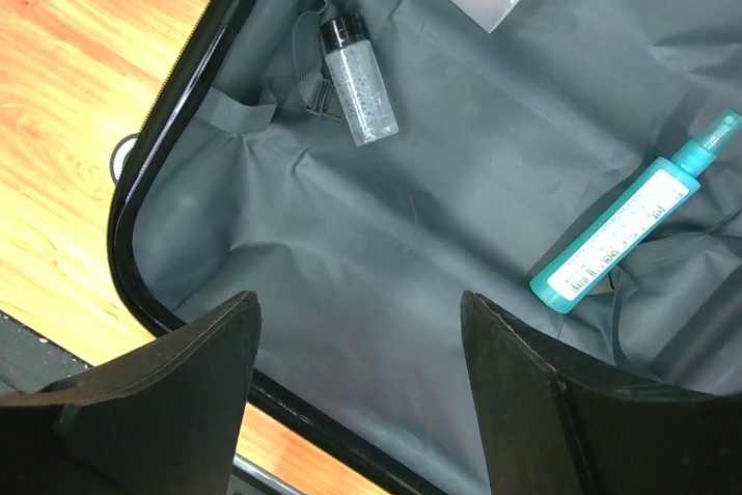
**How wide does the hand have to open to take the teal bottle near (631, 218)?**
approx. 3.4 centimetres

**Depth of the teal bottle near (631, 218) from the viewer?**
approx. 31.5 centimetres

